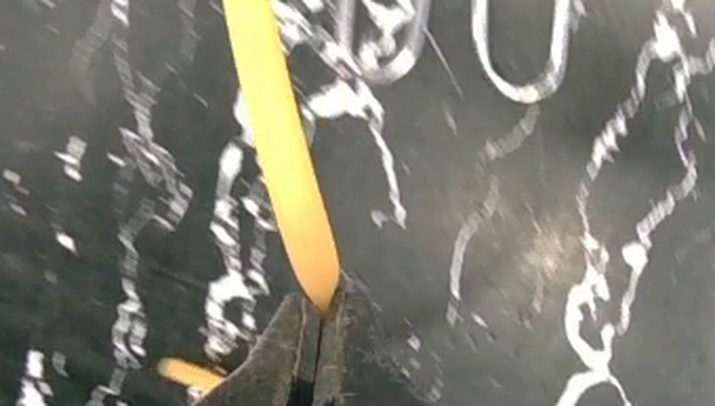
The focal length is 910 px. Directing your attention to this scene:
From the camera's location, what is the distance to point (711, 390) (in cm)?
29.6

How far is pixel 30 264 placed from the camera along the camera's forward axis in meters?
0.377

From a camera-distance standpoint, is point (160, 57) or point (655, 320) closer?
point (655, 320)

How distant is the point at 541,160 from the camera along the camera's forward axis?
300 mm

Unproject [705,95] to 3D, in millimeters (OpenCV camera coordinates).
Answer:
(108, -33, 280)

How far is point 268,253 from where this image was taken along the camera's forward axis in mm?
340

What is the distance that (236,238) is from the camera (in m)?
0.343

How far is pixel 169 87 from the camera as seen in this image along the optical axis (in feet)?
1.115

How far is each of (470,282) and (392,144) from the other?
0.055 meters

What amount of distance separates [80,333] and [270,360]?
0.939ft

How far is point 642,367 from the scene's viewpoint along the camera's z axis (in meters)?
0.302

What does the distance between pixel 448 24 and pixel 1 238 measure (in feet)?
0.681

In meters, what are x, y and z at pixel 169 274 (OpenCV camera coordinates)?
(-0.073, 0.028, 0.356)

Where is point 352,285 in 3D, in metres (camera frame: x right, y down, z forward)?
(-0.002, 0.030, 0.331)

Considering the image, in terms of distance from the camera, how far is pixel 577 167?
0.973ft

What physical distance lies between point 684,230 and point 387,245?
0.100m

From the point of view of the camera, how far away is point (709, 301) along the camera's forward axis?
0.291 meters

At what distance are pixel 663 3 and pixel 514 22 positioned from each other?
46mm

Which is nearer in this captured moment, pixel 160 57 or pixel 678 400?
pixel 678 400
